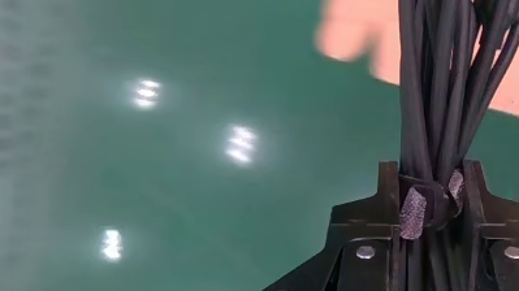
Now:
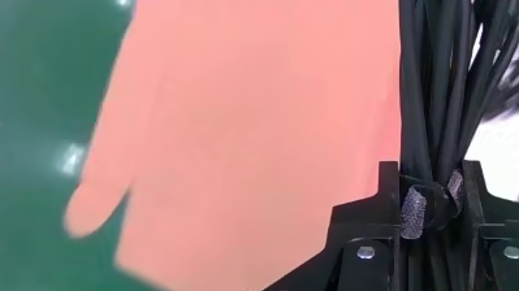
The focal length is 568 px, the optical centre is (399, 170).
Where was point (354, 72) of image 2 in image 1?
out of view
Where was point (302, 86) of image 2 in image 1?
out of view
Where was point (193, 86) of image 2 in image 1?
out of view
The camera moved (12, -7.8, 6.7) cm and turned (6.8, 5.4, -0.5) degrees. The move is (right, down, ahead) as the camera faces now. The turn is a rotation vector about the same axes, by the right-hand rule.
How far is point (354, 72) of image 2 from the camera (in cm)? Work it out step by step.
Match in image 1: out of view, so can't triangulate
Depth ≈ 32.0 cm
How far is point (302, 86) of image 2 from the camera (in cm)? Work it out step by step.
Match in image 1: out of view, so can't triangulate
Depth ≈ 33.7 cm
